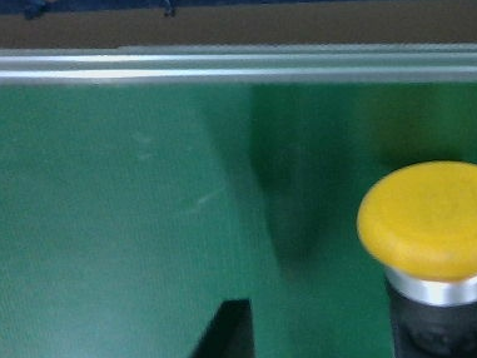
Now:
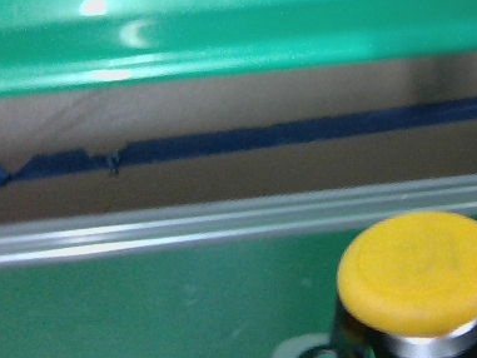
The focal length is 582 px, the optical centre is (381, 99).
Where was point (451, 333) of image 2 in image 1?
moved
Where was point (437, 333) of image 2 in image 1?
moved
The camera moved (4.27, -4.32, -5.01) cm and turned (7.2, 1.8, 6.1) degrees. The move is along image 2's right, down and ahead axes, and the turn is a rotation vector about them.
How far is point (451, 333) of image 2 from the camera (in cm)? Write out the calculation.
In image 1: it moved, so can't triangulate
Depth ≈ 12.9 cm
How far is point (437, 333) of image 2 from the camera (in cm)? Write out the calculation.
In image 1: it moved, so can't triangulate
Depth ≈ 12.9 cm
